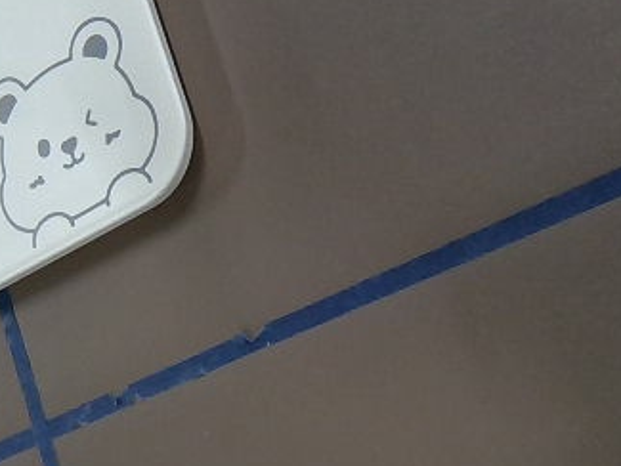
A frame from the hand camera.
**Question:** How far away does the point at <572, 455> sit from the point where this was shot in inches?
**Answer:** 12.7 in.

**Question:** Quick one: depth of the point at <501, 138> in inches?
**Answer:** 13.6 in.

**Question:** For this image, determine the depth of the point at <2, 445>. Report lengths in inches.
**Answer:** 17.7 in.

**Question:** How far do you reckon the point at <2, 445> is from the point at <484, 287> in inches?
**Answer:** 10.4 in.

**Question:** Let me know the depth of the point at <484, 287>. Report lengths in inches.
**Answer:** 13.5 in.

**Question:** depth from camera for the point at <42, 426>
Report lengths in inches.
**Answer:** 17.2 in.

